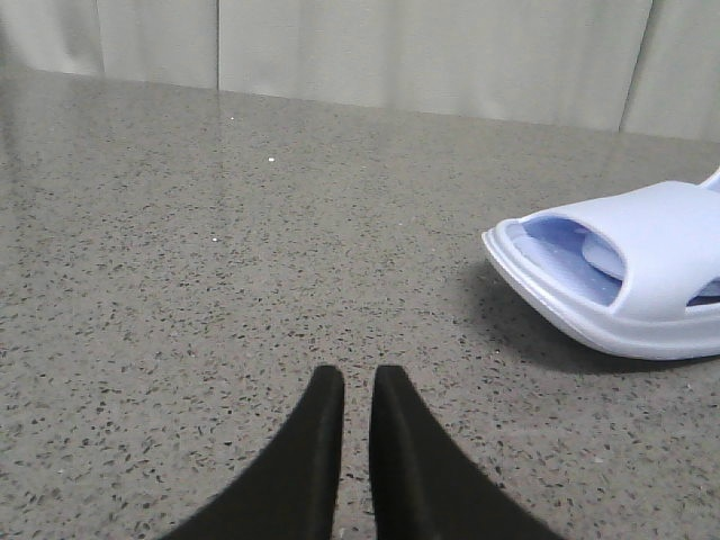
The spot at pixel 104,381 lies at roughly 8.3in from the camera.
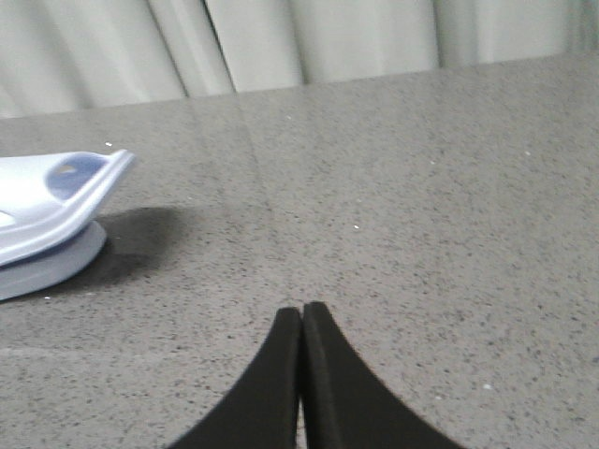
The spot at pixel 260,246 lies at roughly 13.6in from the camera.
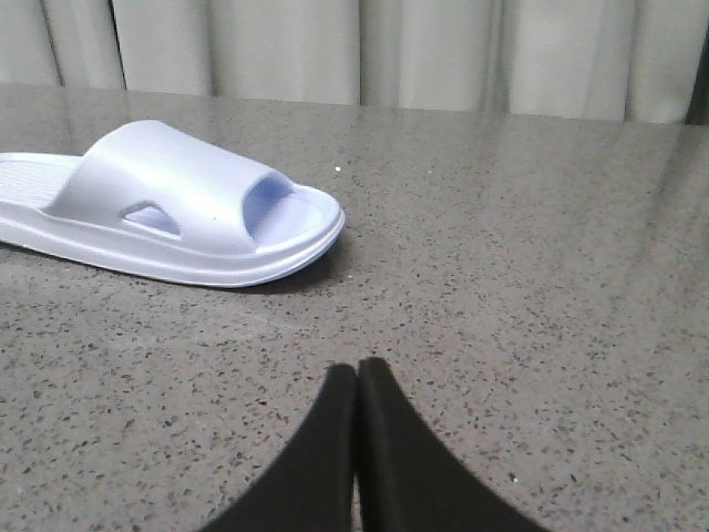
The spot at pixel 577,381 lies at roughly 8.8in from the camera.
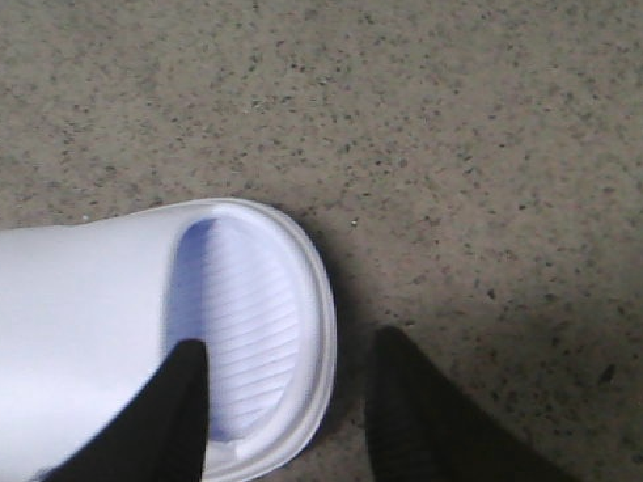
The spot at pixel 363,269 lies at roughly 8.7in from the camera.
